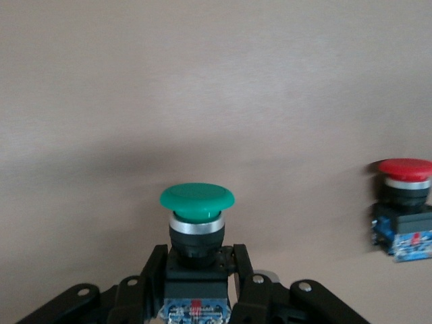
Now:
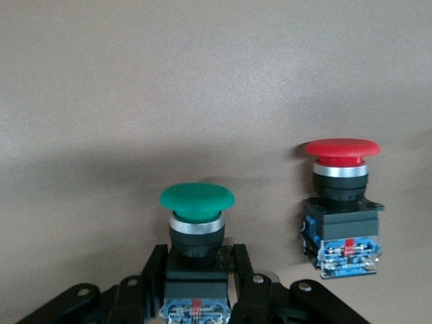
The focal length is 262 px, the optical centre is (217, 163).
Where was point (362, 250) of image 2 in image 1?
[426, 240]
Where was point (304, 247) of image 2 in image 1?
[374, 239]
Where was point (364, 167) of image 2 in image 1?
[427, 182]
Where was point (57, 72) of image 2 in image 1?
[196, 117]
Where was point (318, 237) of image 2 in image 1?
[392, 232]
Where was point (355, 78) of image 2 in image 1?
[413, 112]
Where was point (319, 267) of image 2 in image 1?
[392, 254]
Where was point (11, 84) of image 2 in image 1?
[162, 127]
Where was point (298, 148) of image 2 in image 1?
[370, 165]
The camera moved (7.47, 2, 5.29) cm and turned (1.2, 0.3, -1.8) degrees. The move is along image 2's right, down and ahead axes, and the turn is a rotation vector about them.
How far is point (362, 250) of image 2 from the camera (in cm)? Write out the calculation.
Same point in image 1: (426, 240)
Lens distortion: small
Corrected for the turn = (426, 240) rotated by (-1.2, -0.3, 1.8) degrees = (423, 252)
Parallax in x = 423 - 362 = 61 px
Pixels from centre = 423 - 217 = 206 px
Depth = (focal length * move right - pixels from centre * move ahead) / parallax = (262 * 7.47 - 206 * 5.29) / 61 = (1957.14 - 1089.74) / 61 = 867.4 / 61 = 14.2 cm
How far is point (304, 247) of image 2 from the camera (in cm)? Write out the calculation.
Same point in image 1: (374, 239)
Lens distortion: small
Corrected for the turn = (374, 239) rotated by (-1.2, -0.3, 1.8) degrees = (371, 250)
Parallax in x = 371 - 304 = 67 px
Pixels from centre = 371 - 217 = 154 px
Depth = (focal length * move right - pixels from centre * move ahead) / parallax = (262 * 7.47 - 154 * 5.29) / 67 = (1957.14 - 814.66) / 67 = 1142.48 / 67 = 17.1 cm
